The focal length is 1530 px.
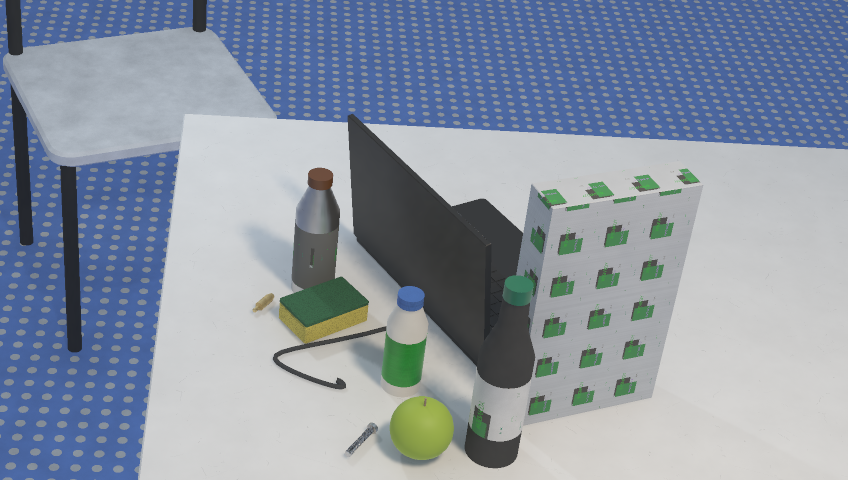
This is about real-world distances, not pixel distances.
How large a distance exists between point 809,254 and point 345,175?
64.9 centimetres

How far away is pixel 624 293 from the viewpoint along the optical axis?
5.541ft

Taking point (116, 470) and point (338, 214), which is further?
point (116, 470)

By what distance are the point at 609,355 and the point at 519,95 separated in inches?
92.82

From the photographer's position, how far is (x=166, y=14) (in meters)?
4.214

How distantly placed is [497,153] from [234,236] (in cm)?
44.3

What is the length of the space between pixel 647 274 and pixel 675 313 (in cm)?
28.5

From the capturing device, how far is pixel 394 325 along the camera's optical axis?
5.641 feet

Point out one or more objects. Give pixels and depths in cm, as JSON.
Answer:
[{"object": "bottle", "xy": [502, 381], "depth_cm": 161.5}]

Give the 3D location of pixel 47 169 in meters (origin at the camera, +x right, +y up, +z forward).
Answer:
(-0.867, 0.162, 3.528)

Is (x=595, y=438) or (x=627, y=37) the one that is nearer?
(x=595, y=438)

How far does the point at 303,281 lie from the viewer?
74.31 inches

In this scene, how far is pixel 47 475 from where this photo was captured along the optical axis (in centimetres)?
272.7

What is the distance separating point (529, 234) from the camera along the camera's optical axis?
1.631m

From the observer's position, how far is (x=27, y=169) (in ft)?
10.426

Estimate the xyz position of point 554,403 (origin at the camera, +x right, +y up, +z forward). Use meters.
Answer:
(0.149, -0.186, 1.747)

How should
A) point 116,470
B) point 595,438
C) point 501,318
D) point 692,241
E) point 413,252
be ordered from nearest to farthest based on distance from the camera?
1. point 501,318
2. point 595,438
3. point 413,252
4. point 692,241
5. point 116,470

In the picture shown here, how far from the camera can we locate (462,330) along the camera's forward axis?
5.983ft
